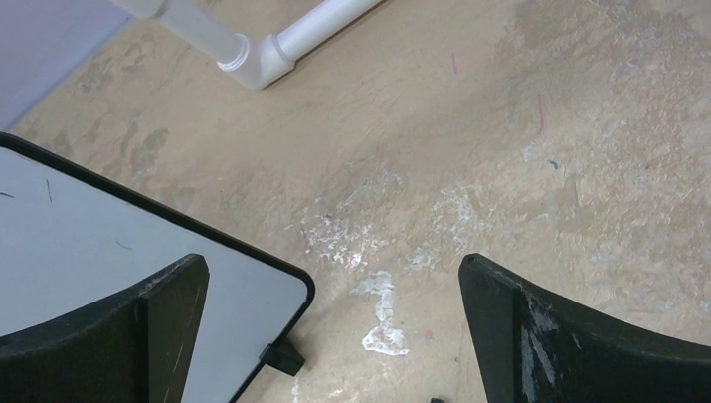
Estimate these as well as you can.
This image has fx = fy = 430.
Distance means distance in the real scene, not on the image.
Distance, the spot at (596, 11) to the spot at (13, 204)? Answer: About 34.6 centimetres.
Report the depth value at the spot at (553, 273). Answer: About 25.8 centimetres.
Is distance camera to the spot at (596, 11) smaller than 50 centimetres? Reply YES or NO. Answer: YES.
